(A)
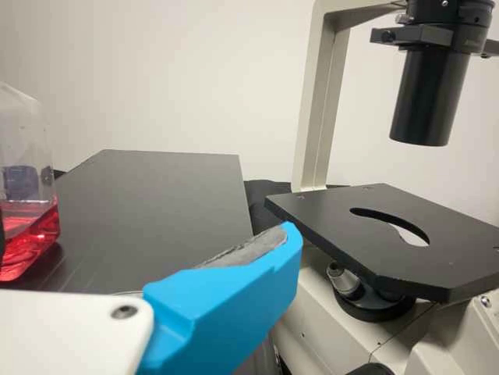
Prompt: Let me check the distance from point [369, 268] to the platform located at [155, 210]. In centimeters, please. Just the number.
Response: 23.0

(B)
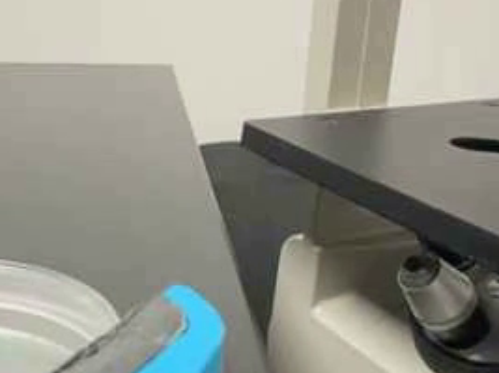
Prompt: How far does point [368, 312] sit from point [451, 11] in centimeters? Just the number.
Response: 80.5

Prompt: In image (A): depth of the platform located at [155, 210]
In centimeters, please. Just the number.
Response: 36.9

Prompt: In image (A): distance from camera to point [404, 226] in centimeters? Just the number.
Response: 32.9

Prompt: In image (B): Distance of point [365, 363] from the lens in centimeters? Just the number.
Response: 35.7

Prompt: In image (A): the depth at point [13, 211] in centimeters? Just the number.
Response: 23.6

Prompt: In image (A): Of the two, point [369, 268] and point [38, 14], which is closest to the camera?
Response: point [369, 268]

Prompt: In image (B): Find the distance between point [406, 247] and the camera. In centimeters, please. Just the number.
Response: 40.9

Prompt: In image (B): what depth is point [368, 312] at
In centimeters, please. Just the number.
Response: 38.2

